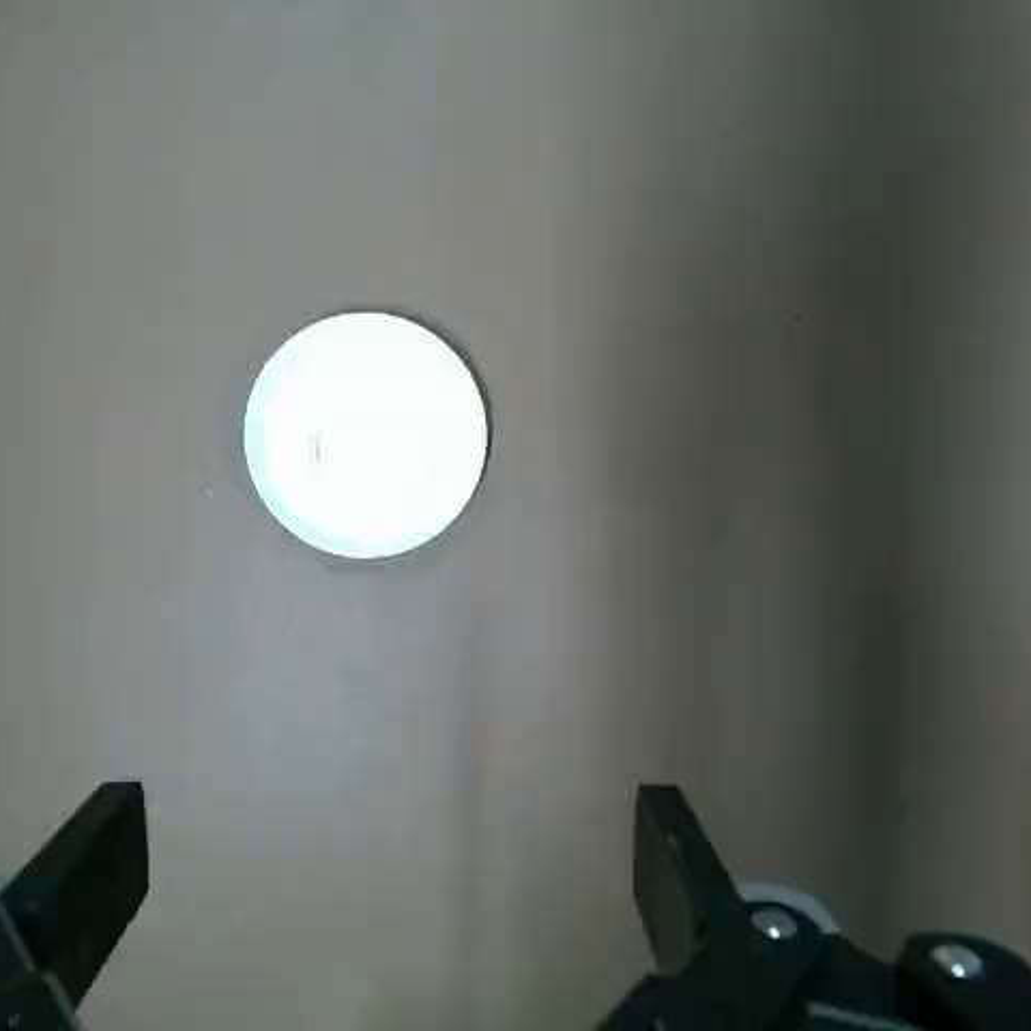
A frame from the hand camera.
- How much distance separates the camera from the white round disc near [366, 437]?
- 0.648 metres
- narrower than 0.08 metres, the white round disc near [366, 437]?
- No
